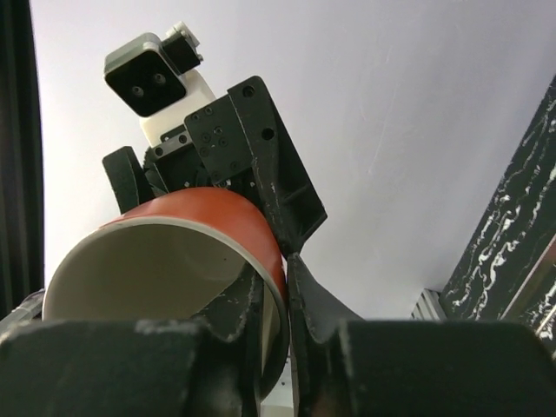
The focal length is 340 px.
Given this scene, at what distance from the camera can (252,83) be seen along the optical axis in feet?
0.684

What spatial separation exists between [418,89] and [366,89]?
0.094 meters

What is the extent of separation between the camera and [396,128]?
65.0 centimetres

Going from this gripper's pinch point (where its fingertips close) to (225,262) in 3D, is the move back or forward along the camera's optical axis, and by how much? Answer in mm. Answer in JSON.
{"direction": "forward", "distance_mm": 27}

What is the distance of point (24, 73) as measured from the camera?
1.956 m

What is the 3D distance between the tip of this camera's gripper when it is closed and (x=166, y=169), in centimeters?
13.7

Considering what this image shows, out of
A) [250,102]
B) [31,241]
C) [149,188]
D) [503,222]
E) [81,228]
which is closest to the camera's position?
[250,102]

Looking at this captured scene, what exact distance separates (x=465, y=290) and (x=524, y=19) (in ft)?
1.547

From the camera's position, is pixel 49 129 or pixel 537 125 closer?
pixel 537 125

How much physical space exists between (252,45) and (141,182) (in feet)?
1.595

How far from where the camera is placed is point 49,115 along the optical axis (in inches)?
28.34

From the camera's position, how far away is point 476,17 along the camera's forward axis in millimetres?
563

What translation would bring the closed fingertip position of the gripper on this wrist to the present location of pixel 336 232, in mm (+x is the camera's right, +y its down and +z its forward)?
(124, 25, 604)

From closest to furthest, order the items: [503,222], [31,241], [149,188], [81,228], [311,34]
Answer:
[149,188] → [503,222] → [311,34] → [81,228] → [31,241]

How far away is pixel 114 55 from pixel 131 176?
86mm

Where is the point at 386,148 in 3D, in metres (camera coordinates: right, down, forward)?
(0.206, -0.124, 0.667)

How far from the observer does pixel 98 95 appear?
2.261ft

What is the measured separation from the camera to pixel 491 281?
556mm

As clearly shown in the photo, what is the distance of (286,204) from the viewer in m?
0.191

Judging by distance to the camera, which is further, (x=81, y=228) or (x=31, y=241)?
(x=31, y=241)

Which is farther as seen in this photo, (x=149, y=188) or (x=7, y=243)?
(x=7, y=243)

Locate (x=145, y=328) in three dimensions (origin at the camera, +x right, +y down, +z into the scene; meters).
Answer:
(-0.014, 0.012, 0.034)

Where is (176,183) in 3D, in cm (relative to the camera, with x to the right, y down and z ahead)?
(-7.7, -2.1, 24.9)

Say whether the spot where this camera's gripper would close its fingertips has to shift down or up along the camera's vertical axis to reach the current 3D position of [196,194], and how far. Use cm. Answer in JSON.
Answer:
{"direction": "up", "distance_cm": 2.7}

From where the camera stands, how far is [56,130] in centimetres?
73.1

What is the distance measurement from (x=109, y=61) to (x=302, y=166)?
5.90 inches

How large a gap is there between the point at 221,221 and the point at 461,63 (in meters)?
0.645
